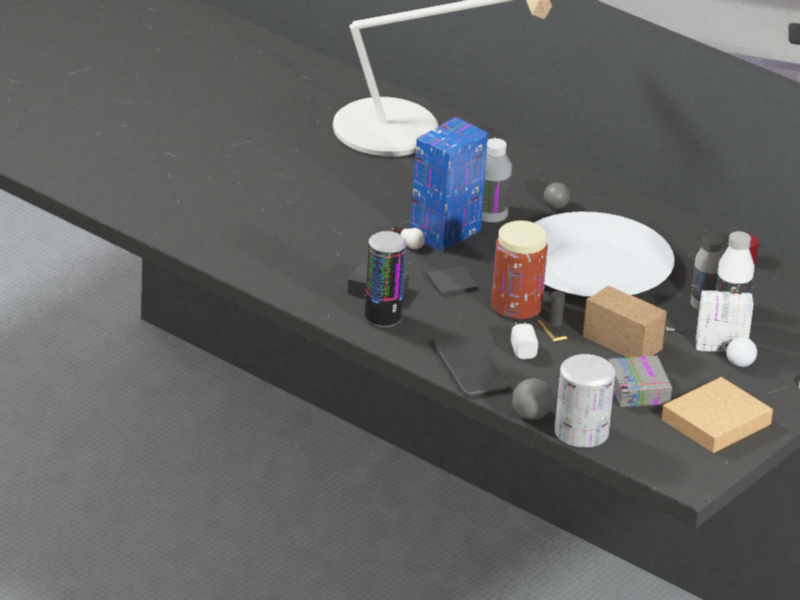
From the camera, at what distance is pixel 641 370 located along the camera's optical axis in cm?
513.3

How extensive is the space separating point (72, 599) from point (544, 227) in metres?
1.151

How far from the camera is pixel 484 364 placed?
5160 millimetres

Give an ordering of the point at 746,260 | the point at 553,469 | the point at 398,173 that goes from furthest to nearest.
the point at 553,469
the point at 398,173
the point at 746,260

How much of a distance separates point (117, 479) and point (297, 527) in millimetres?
337

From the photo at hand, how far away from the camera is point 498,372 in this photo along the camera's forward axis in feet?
16.881

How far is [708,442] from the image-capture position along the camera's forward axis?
5022 mm

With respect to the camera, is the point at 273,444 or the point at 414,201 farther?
the point at 273,444

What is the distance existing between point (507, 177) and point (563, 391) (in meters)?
0.579

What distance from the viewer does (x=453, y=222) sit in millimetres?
5412

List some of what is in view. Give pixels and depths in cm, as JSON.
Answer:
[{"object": "can", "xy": [584, 401], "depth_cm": 496.9}]

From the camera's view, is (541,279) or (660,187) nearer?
(541,279)

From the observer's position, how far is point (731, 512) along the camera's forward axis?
6057mm

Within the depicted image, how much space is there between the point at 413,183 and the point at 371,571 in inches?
39.88

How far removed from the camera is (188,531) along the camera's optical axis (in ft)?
20.539

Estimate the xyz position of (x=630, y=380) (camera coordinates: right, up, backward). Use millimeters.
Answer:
(322, -112, -5110)

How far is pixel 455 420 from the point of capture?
20.946ft

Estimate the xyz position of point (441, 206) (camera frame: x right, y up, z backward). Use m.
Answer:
(0.061, 0.137, -5.384)
